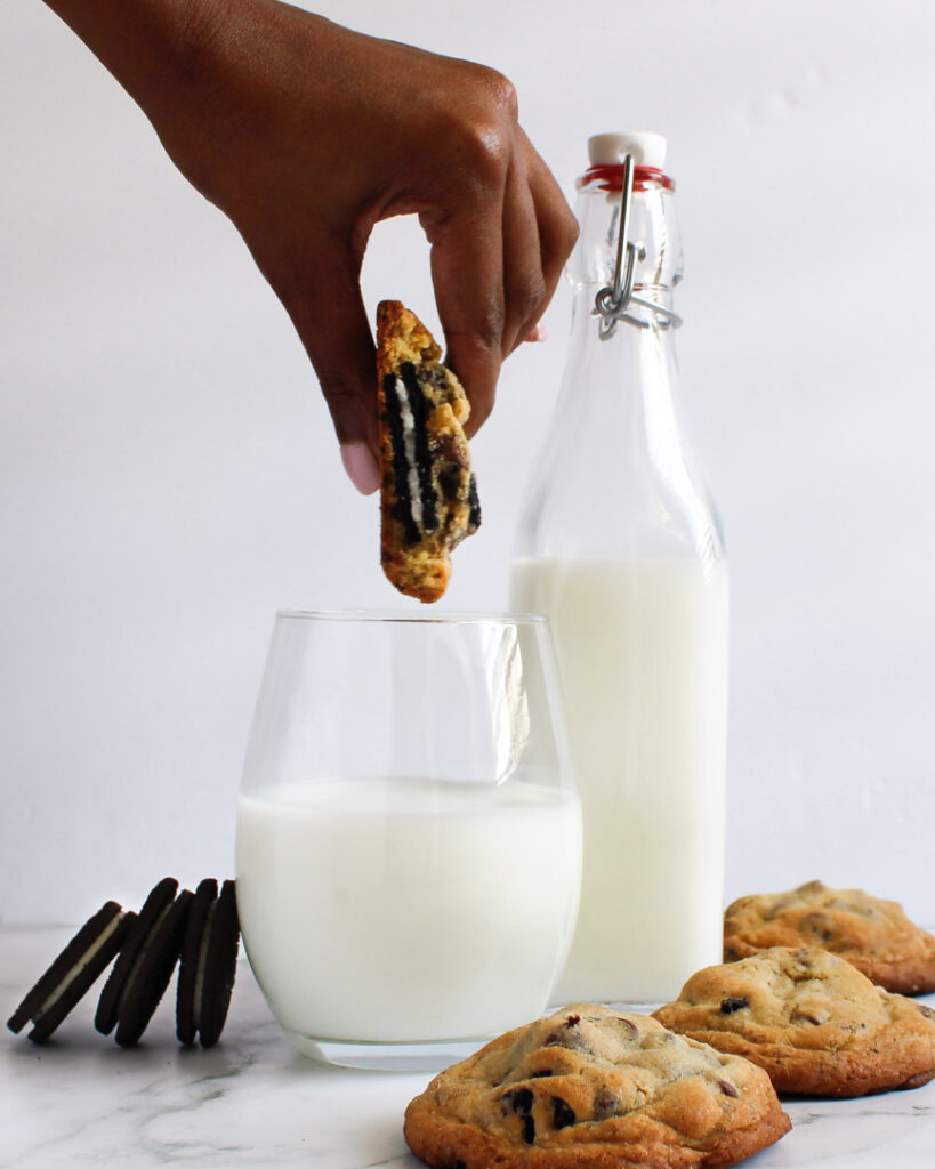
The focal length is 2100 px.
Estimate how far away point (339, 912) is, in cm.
54.2
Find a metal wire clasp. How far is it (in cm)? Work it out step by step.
Position in the image: (625, 281)
Edge pixels: (627, 154), (627, 321)
Apparent span = 321 - 154 = 167 px
Real span: about 4.9 cm
Depth = focal length * real span / apparent span = 2100 * 4.9 / 167 = 61.6 cm
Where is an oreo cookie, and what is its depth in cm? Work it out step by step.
Position in the image: (207, 965)
Edge pixels: (191, 1045), (216, 881)
Apparent span = sqrt((216 - 191)^2 + (1045 - 881)^2) = 166 px
Real span: about 4.5 cm
Depth = focal length * real span / apparent span = 2100 * 4.5 / 166 = 56.9 cm
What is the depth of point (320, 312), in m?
0.548
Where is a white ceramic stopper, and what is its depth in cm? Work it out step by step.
Position in the image: (628, 145)
Edge pixels: (588, 148), (665, 148)
Apparent span = 665 - 588 = 77 px
Real span: about 2.2 cm
Depth = focal length * real span / apparent span = 2100 * 2.2 / 77 = 60.0 cm
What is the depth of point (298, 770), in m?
0.555
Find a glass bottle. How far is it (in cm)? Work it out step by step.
Position in the image: (634, 601)
Edge pixels: (610, 139), (651, 999)
Apparent span = sqrt((651 - 610)^2 + (999 - 139)^2) = 861 px
Real span: about 25.0 cm
Depth = focal length * real span / apparent span = 2100 * 25.0 / 861 = 61.0 cm
